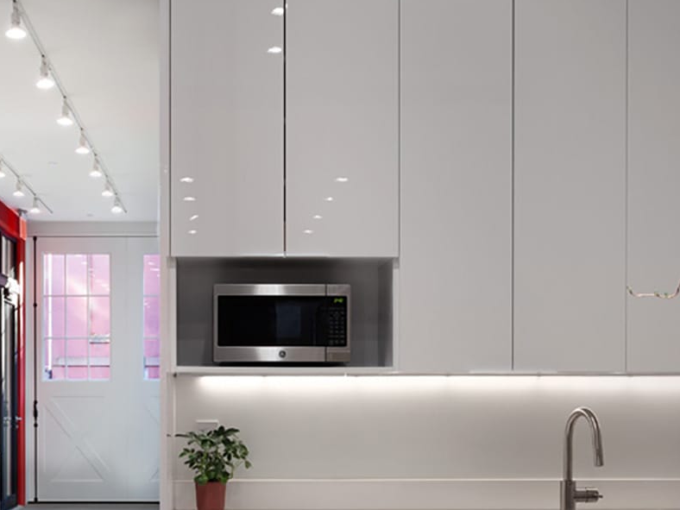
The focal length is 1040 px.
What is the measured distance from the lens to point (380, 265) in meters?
3.72

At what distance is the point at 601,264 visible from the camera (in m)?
3.56

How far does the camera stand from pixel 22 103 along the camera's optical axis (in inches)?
268

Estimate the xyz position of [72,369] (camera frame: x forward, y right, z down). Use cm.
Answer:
(1111, -295, 126)

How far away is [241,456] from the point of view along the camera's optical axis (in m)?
3.45

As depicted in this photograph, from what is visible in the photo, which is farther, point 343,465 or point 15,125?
point 15,125

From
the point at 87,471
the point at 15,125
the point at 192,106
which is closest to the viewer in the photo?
the point at 192,106

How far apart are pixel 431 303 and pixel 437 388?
1.60 ft

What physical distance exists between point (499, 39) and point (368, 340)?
112 cm

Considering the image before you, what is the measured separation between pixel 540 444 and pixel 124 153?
5206mm

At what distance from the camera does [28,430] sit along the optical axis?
35.9 feet

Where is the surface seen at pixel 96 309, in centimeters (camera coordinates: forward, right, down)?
(1121, -269, 59)

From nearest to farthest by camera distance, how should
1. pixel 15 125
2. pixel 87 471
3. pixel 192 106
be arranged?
pixel 192 106, pixel 15 125, pixel 87 471

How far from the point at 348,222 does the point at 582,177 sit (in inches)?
31.2

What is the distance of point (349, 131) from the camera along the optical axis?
11.4 feet

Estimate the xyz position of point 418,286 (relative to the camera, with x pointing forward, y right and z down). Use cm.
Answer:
(348, 25, 11)

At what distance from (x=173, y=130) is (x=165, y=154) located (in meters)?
0.12

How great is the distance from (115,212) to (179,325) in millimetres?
7171

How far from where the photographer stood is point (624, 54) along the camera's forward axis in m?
3.67

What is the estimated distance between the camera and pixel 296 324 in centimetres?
353

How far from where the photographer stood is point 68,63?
606cm

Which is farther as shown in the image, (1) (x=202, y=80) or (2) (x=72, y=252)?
(2) (x=72, y=252)

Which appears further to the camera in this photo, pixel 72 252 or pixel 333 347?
pixel 72 252
